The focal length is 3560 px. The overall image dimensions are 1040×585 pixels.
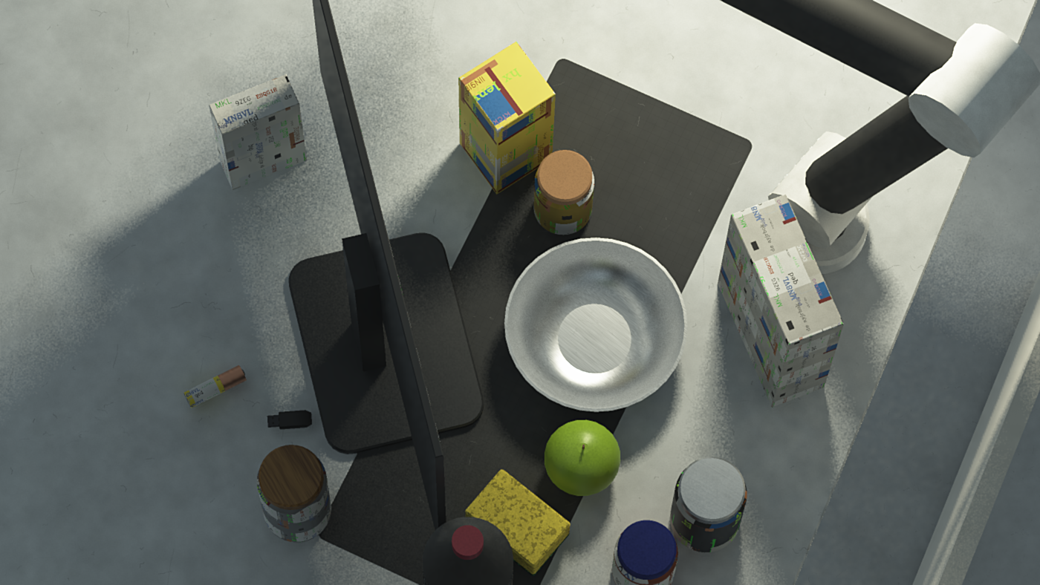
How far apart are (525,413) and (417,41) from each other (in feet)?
1.434

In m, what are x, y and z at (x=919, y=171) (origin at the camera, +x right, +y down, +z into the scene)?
(0.429, -0.130, 3.825)

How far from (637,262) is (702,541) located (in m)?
0.312

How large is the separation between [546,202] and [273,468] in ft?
1.358

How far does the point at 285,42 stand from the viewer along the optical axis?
386.5 cm

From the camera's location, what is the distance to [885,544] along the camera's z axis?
4664 millimetres

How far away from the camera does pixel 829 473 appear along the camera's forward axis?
3.717 metres

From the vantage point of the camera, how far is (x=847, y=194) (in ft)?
11.701

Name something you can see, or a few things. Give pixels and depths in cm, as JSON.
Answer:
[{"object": "box", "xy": [779, 301], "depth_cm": 354.7}, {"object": "jar", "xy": [294, 493], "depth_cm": 356.1}]

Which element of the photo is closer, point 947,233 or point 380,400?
point 380,400

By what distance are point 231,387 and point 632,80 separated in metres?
0.551

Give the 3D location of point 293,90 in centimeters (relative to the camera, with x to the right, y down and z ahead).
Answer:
(-23.4, -20.9, 366.8)

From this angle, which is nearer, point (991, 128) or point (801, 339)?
point (991, 128)

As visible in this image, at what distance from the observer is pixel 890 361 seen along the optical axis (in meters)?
4.744

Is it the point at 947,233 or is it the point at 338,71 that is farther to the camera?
the point at 947,233

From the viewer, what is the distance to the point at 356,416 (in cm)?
372.1

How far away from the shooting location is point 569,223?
12.327ft

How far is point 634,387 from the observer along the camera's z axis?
3725 mm
